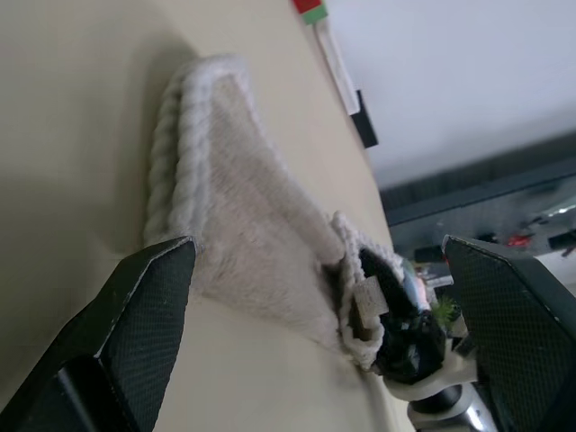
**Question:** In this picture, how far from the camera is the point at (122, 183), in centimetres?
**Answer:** 10.2

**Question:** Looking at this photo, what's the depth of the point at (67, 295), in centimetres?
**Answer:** 7.6

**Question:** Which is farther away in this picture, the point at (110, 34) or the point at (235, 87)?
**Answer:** point at (235, 87)

